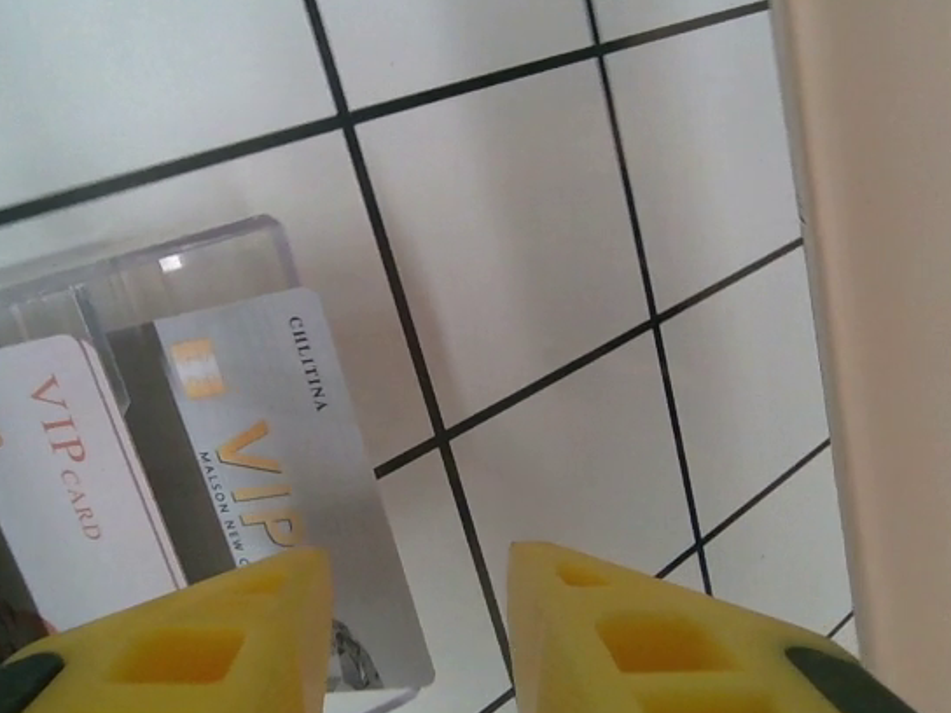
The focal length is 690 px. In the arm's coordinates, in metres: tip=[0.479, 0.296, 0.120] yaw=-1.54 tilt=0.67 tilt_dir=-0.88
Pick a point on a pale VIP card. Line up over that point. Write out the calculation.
Pale VIP card: pixel (254, 371)
Going straight down, the gripper lands at: (294, 500)
Gap right in the picture: about -0.006 m
Gap up in the picture: about 0.025 m
Picture right, in the arm's axes = (cos(yaw), sin(yaw)) = (cos(-1.54), sin(-1.54)) = (0.031, -1.000)
Picture up, in the arm's axes = (-sin(yaw), cos(yaw)) = (1.000, 0.031)
Move = gap right * picture right + gap up * picture up = -0.006 * (0.031, -1.000) + 0.025 * (1.000, 0.031) = (0.025, 0.007) m
New position = tip + move = (0.479, 0.296) + (0.025, 0.007) = (0.504, 0.303) m
Length of the move = sqrt(0.025^2 + 0.007^2) = 0.026 m
Already lined up (within 0.02 m)? 0.026 >= 0.02, so no
